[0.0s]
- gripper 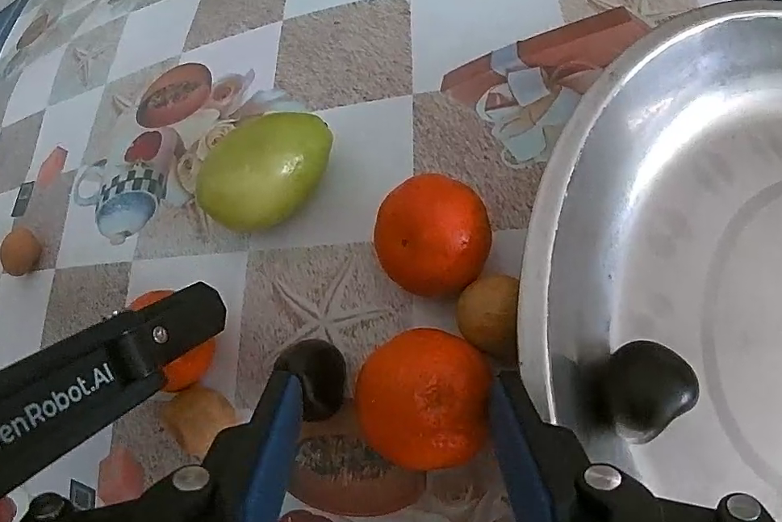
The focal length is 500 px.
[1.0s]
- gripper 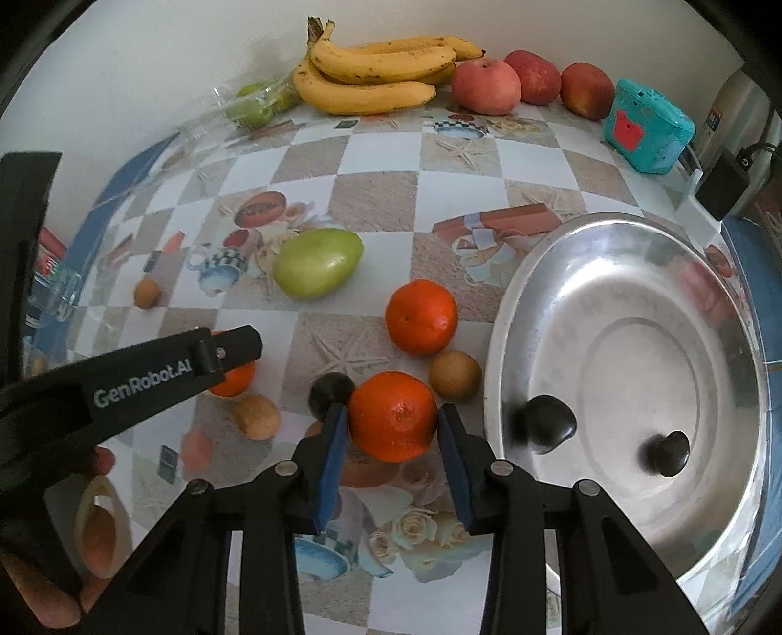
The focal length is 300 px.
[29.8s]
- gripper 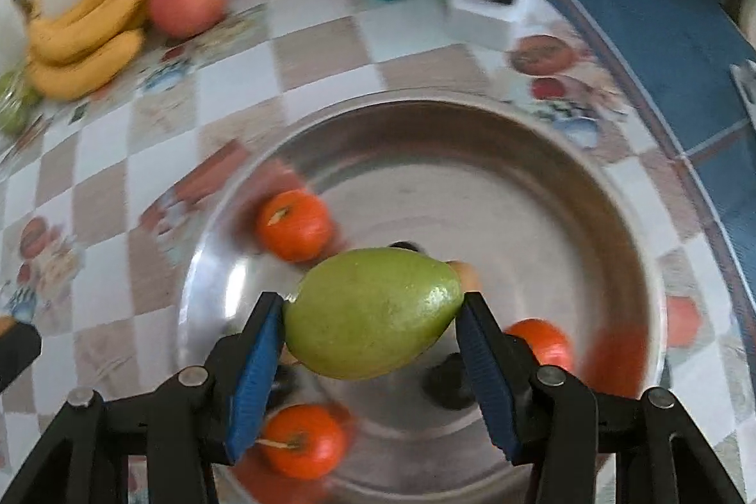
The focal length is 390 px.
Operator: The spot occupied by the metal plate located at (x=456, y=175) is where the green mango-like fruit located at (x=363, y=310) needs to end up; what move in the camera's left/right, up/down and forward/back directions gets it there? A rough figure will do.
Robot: right 50 mm, up 44 mm, forward 109 mm
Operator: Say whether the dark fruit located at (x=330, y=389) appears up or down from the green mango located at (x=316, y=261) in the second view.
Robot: down
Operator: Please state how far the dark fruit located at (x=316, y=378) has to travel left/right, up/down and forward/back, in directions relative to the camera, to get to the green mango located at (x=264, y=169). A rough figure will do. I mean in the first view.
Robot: left 21 mm, up 67 mm, forward 18 mm
